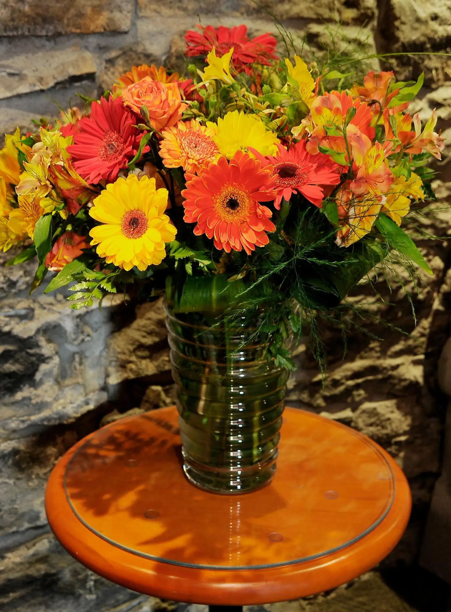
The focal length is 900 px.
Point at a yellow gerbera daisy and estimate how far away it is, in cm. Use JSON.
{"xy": [132, 223], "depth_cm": 92.9}
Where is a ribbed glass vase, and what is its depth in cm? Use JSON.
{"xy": [224, 402], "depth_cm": 109.1}
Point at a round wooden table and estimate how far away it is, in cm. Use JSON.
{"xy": [226, 532], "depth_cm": 106.0}
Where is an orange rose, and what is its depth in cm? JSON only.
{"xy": [155, 101], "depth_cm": 94.2}
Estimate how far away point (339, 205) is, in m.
0.948
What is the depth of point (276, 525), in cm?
107.3
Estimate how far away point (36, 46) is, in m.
1.255
